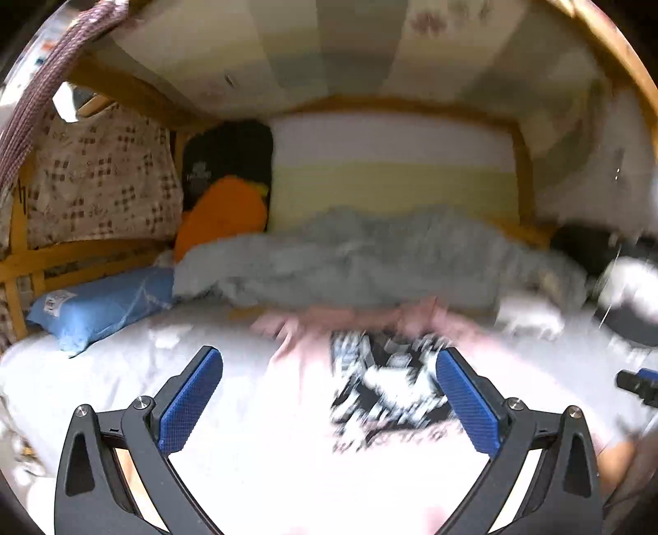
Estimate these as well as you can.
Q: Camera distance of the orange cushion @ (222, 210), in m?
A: 1.055 m.
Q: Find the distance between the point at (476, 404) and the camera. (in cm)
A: 6.9 cm.
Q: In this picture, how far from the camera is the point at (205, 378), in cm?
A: 9.1 cm.
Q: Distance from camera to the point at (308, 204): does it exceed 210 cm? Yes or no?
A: No.
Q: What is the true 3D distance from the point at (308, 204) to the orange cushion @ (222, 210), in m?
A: 0.426 m.
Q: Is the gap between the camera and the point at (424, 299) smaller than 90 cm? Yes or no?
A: Yes.
